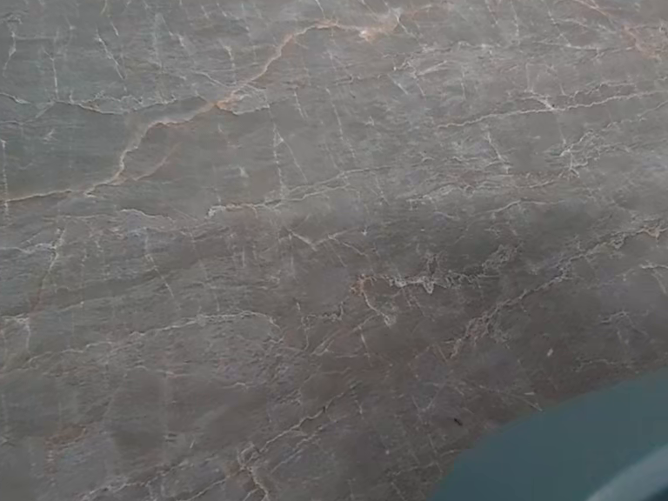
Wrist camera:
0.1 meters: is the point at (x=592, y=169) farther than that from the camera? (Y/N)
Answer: Y
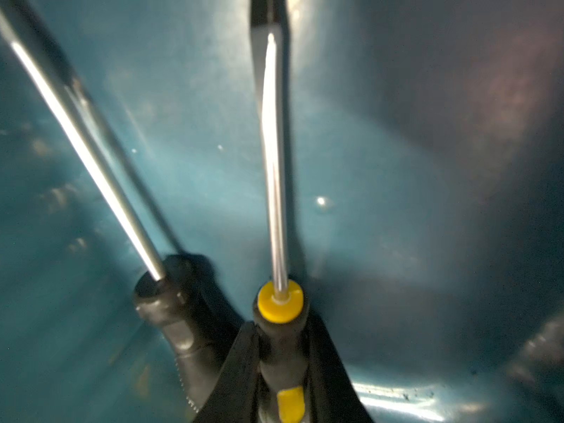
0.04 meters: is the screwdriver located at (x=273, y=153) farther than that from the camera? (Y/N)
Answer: Y
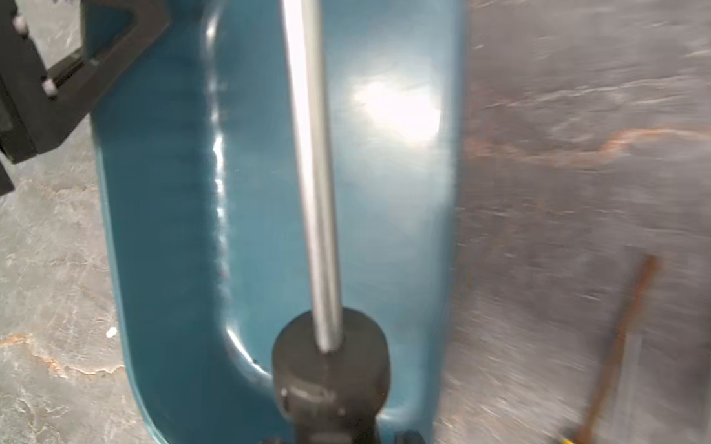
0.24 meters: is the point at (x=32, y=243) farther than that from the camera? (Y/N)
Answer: Y
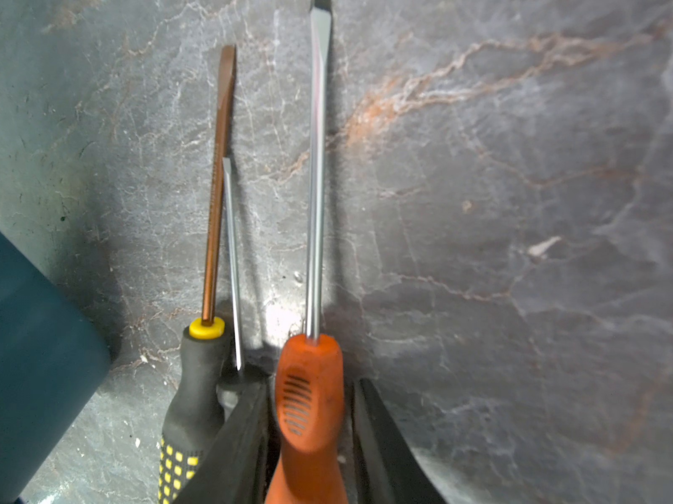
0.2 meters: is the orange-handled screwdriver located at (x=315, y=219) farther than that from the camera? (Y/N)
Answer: N
